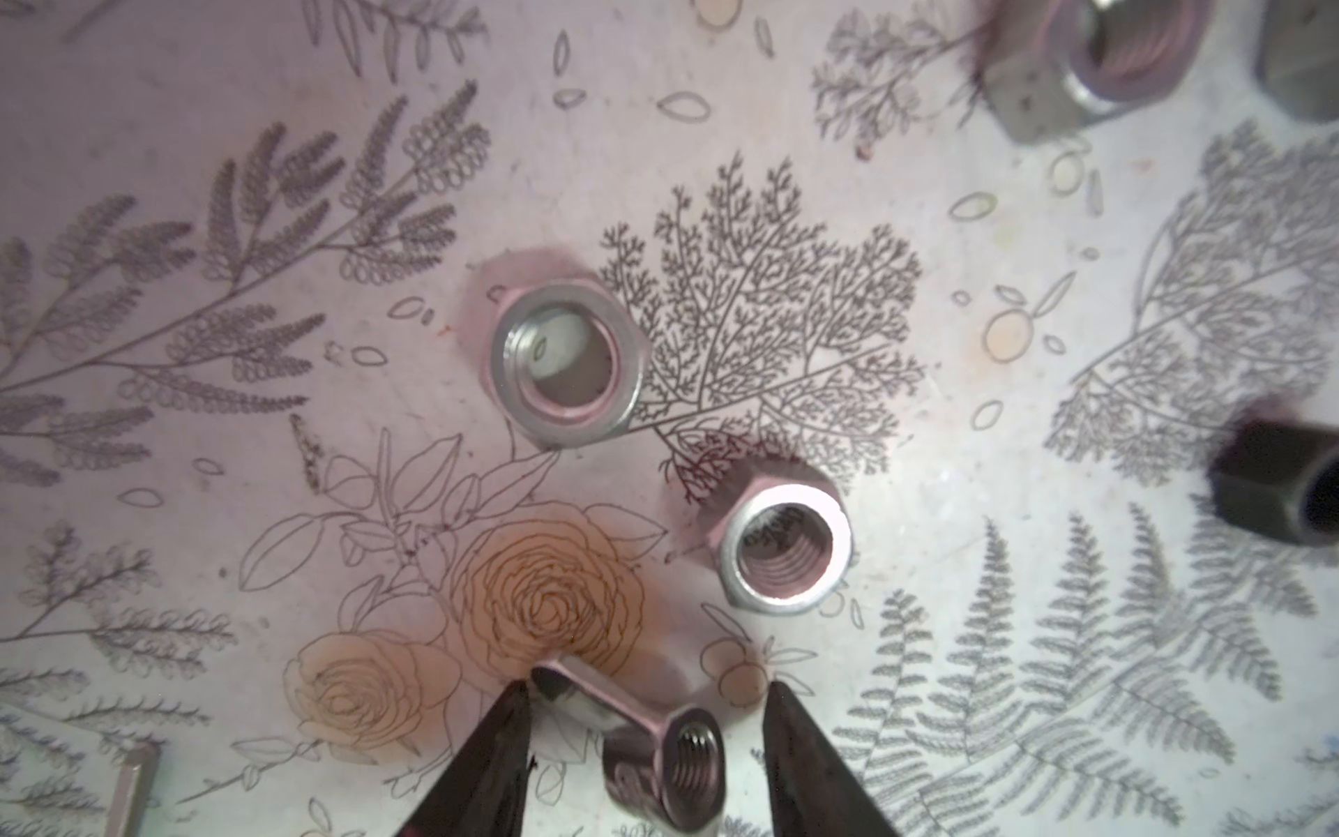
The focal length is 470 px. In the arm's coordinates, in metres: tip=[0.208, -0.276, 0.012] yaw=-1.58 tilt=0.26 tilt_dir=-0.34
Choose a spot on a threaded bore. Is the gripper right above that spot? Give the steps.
Threaded bore: pixel (692, 771)
Spot straight below the gripper: (655, 699)
Error right in the picture ~ 0.006 m
Error up in the picture ~ -0.006 m
Picture right, in the arm's axes = (cos(yaw), sin(yaw)) = (cos(-1.58), sin(-1.58)) = (-0.009, -1.000)
Picture up, in the arm's axes = (-sin(yaw), cos(yaw)) = (1.000, -0.009)
Move = error right * picture right + error up * picture up = 0.006 * (-0.009, -1.000) + (-0.006) * (1.000, -0.009) = (-0.006, -0.006) m
Goal = tip + move = (0.208, -0.276) + (-0.006, -0.006) = (0.202, -0.282) m
Distance to move = sqrt((-0.006)**2 + (-0.006)**2) = 0.008 m
Lined up (within 0.02 m)? 0.008 < 0.02, so yes
